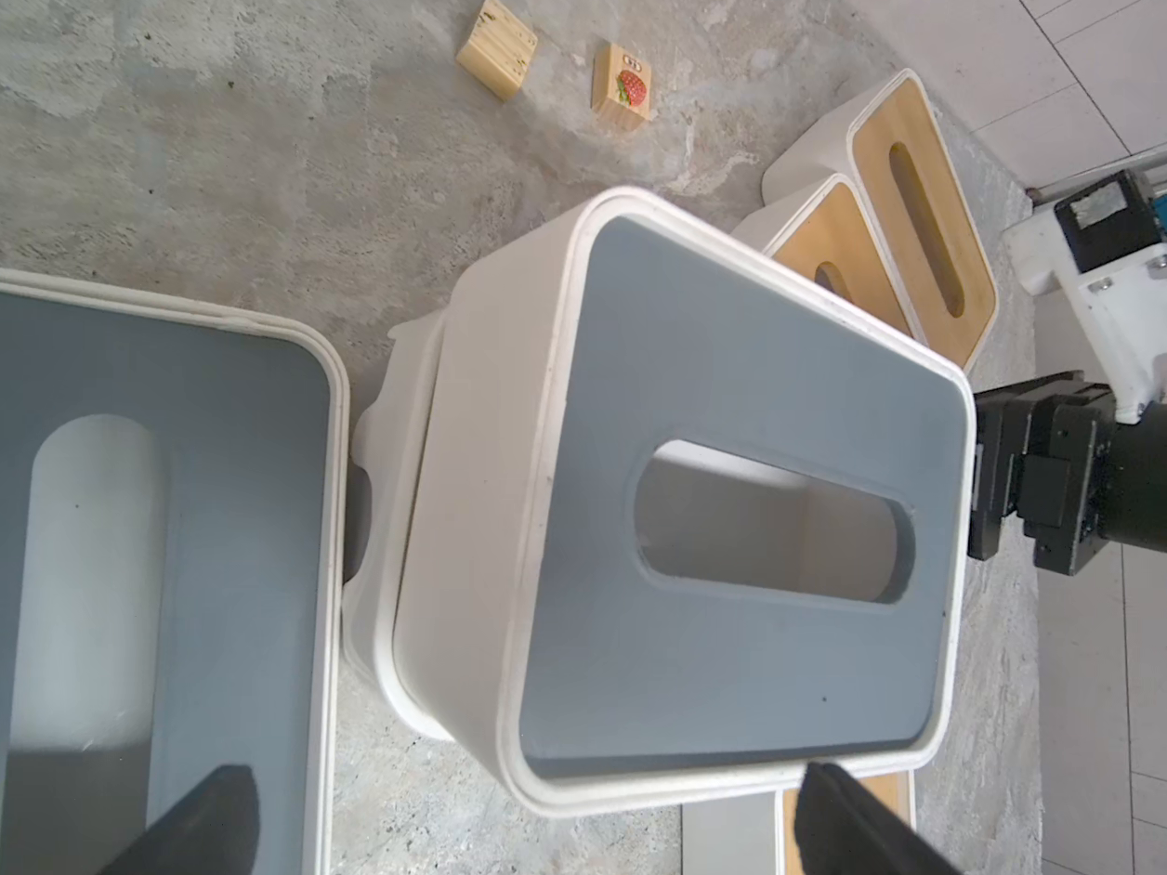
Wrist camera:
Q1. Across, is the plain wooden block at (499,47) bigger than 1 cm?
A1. Yes.

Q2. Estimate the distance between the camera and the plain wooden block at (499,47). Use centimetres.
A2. 28.4 cm.

